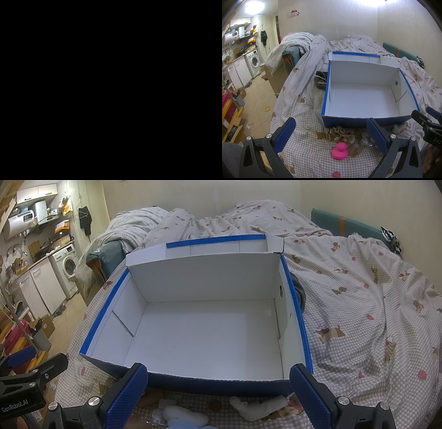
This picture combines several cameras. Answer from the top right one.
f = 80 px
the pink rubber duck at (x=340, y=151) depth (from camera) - 0.187m
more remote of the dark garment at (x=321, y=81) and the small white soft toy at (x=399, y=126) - the dark garment
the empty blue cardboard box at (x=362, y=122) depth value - 0.201m
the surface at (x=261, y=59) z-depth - 2.075m
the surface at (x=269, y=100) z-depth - 1.069m
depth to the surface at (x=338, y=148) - 0.192m
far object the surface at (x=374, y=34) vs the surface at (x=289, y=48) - the surface at (x=374, y=34)
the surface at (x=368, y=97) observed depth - 0.353m
